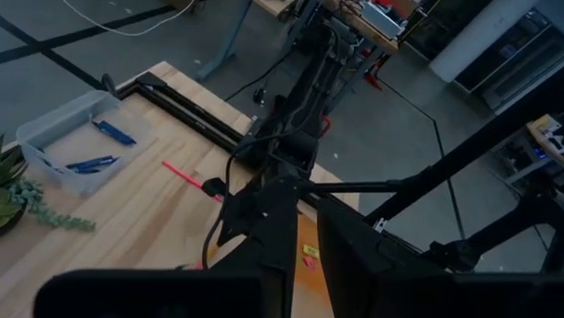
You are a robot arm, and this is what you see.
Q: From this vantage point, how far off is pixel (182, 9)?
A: 9.8 feet.
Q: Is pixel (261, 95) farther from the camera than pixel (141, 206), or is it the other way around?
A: Pixel (261, 95).
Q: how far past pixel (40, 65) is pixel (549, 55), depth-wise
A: 11.6 feet.
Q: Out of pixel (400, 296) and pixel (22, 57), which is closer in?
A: Pixel (400, 296).
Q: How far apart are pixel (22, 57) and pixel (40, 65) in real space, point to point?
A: 0.3 feet.
